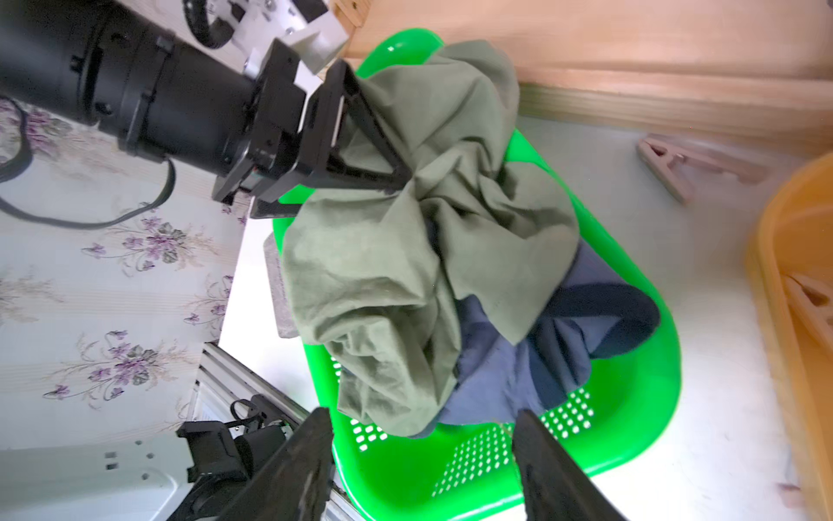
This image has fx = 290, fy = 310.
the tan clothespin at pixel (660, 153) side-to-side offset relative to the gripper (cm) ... right: 19.7
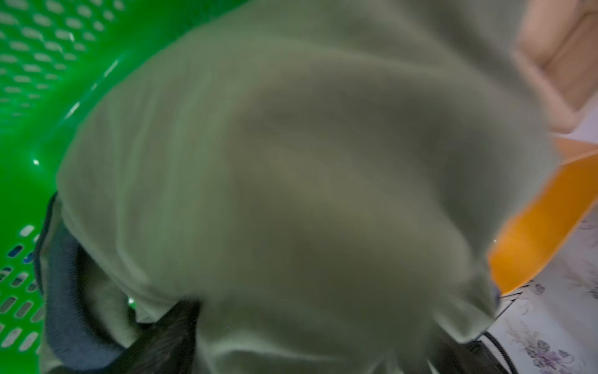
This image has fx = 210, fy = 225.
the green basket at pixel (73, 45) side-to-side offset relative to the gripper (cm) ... left: 10.8
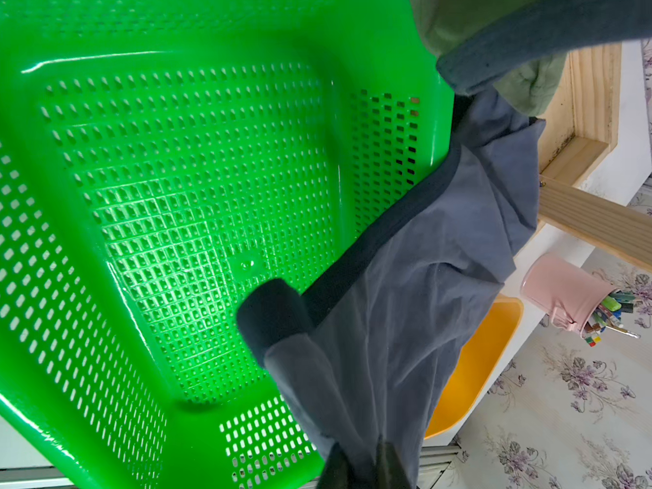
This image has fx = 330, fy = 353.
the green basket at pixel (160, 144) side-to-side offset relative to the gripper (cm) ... left: 13.4
